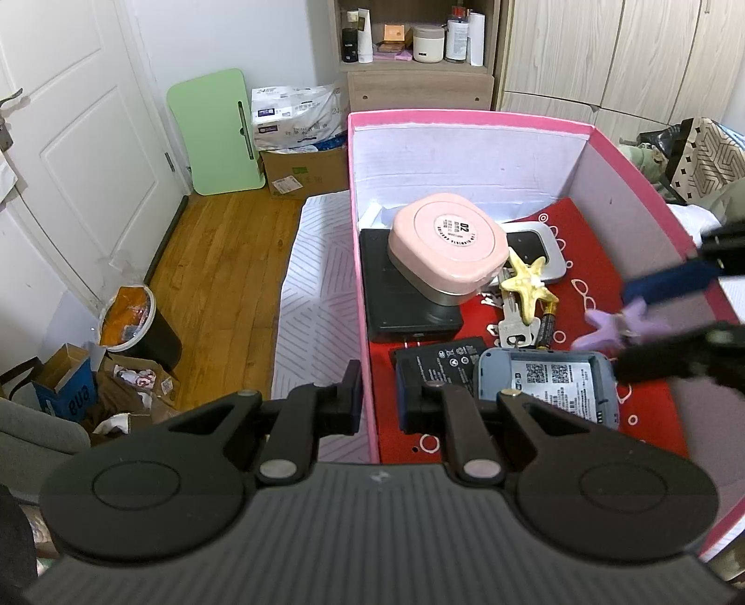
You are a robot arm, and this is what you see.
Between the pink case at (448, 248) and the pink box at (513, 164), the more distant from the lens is the pink box.
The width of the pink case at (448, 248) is 7 cm.
